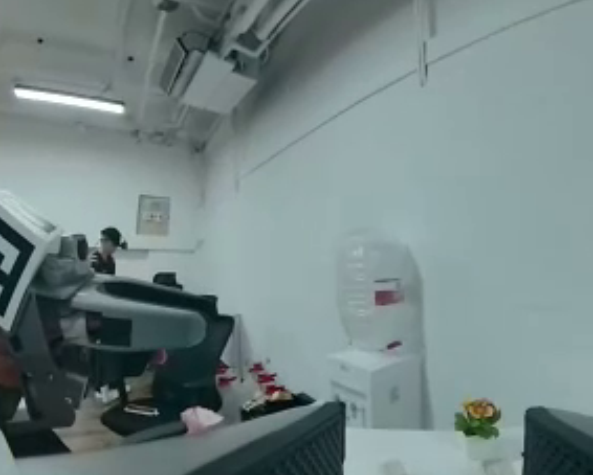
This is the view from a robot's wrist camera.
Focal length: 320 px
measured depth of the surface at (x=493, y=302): 0.907 m.
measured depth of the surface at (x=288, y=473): 0.072 m.
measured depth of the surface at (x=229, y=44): 2.415 m.
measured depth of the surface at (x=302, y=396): 1.711 m.
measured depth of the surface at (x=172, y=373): 1.793 m.
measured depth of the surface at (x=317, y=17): 2.427 m.
